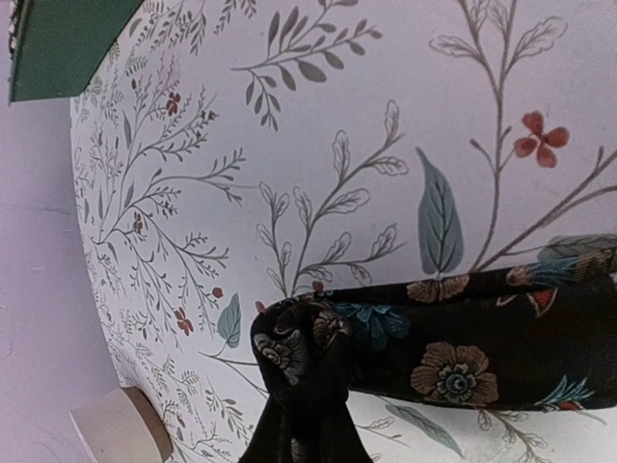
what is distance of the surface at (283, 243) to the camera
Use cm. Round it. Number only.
12
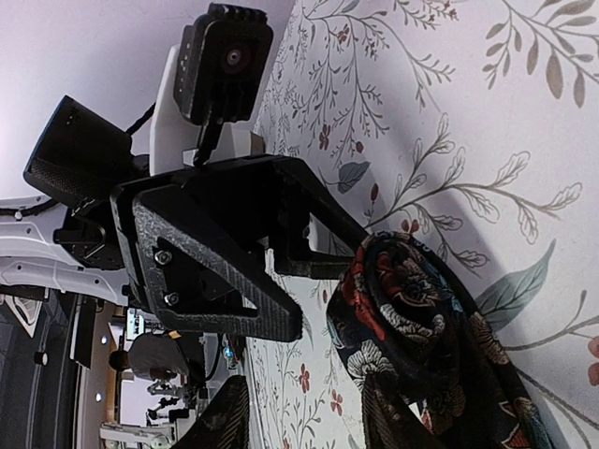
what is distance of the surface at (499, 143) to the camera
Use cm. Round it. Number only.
8
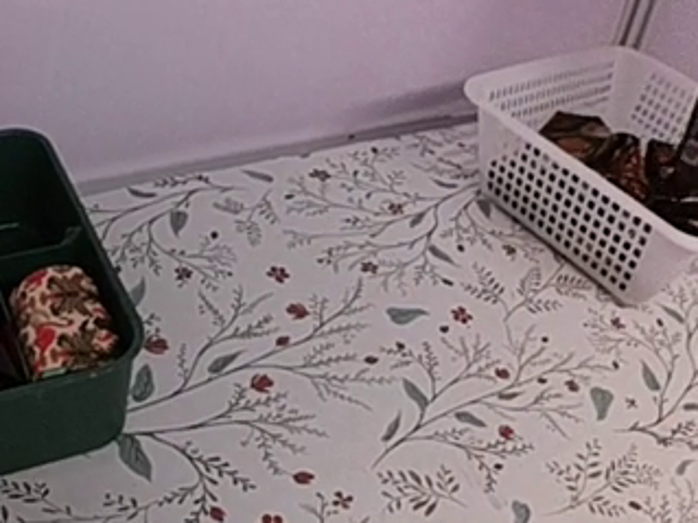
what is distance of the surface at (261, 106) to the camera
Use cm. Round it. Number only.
68
